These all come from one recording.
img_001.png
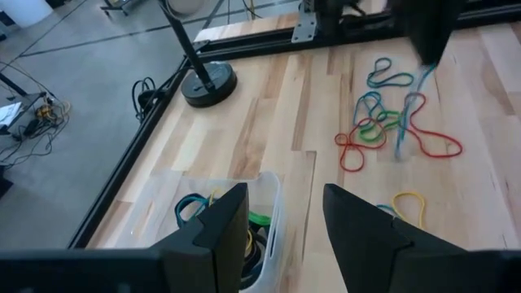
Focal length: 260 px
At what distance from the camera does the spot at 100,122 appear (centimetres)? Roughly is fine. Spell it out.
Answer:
two hundred thirty-four centimetres
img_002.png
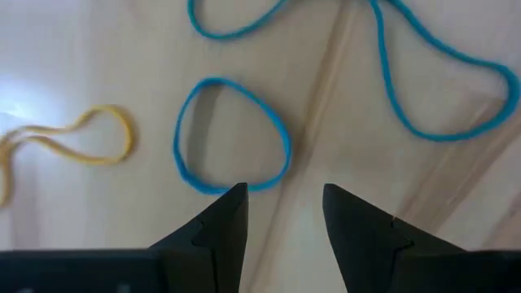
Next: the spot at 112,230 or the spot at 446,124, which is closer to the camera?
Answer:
the spot at 446,124
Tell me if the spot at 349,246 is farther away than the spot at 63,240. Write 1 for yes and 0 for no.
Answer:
0
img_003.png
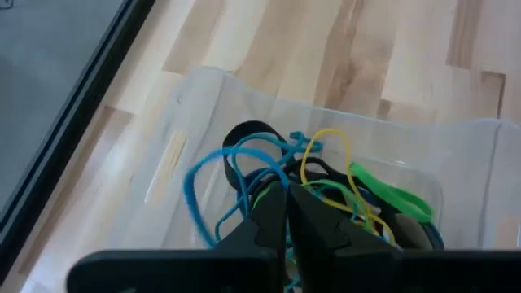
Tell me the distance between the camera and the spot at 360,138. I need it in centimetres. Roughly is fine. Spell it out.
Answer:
twenty-two centimetres
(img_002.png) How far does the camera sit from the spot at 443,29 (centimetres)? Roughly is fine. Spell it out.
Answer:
ten centimetres
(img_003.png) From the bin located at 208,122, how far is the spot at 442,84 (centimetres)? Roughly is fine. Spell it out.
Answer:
twenty-one centimetres
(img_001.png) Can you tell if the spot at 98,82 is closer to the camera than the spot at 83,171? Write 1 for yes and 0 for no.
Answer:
0
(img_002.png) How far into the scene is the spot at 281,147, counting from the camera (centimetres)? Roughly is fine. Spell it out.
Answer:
thirteen centimetres
